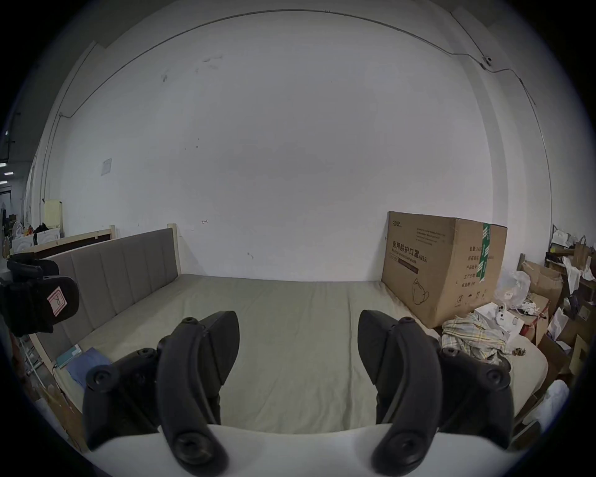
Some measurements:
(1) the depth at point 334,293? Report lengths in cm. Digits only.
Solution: 98
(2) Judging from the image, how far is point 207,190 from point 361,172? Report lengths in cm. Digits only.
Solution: 103
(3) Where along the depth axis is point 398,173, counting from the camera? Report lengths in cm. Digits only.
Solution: 102
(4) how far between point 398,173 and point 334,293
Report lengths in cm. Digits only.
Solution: 90
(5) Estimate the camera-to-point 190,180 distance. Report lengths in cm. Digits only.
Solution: 105
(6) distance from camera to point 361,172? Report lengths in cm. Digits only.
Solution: 104
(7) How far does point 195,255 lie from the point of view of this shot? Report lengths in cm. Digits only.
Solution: 114
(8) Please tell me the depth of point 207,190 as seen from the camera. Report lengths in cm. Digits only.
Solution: 107
